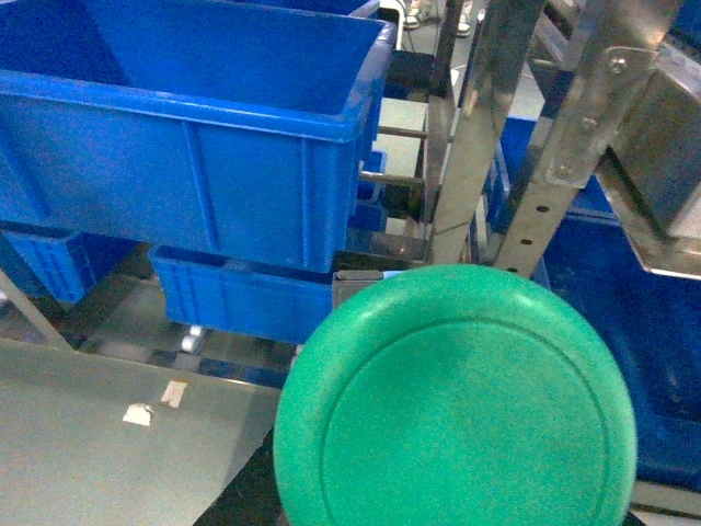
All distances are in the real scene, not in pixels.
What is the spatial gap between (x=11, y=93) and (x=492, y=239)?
472 mm

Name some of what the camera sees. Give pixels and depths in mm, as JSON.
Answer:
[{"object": "green button", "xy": [454, 399], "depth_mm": 74}]

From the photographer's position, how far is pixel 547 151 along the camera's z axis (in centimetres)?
41.3

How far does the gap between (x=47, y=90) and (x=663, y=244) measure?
19.61 inches

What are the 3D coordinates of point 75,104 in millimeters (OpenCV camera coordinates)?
(-233, -139, 355)

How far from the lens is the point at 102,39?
2.189 ft

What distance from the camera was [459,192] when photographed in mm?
424

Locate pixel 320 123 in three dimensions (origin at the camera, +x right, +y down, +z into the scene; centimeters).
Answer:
(-3.0, -11.4, 33.1)

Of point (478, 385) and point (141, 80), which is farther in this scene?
point (141, 80)

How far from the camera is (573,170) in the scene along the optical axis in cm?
42.3

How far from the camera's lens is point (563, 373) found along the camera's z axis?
0.07 m

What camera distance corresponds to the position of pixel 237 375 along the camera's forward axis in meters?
0.85

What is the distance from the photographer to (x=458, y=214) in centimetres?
44.3

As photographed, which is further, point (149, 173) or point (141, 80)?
point (141, 80)

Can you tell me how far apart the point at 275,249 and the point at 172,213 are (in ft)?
0.34

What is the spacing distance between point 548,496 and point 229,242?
414 mm

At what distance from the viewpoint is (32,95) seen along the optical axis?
346 millimetres

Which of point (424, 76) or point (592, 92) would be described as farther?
point (424, 76)
